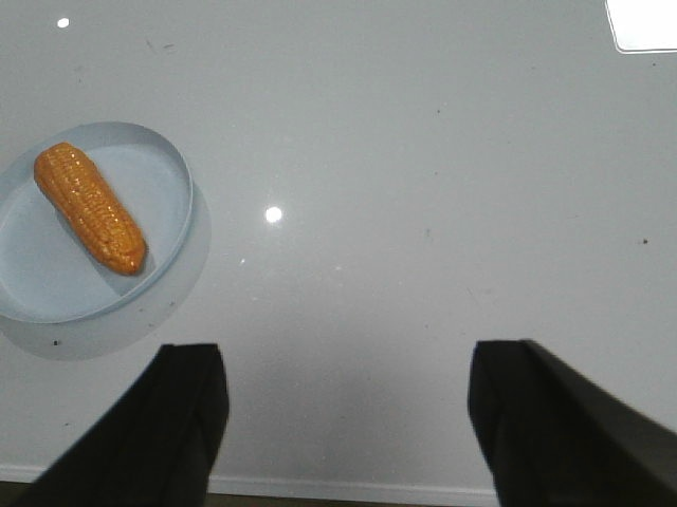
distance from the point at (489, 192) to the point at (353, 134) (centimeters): 12.3
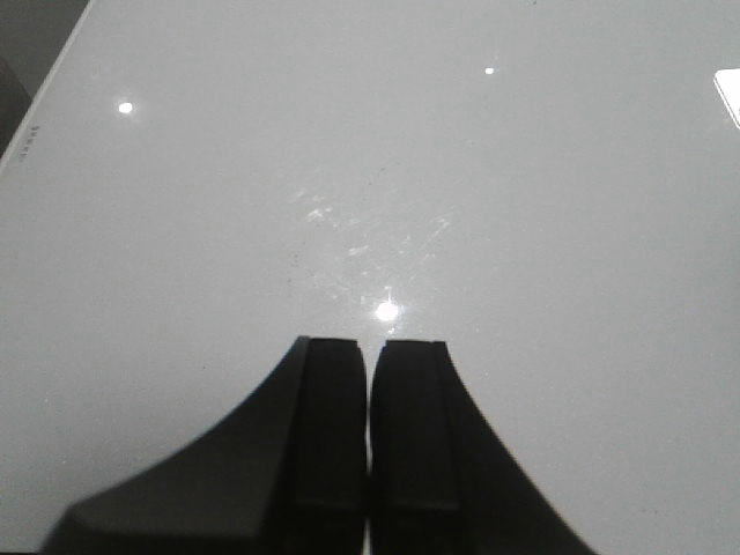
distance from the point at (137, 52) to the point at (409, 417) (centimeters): 57.4
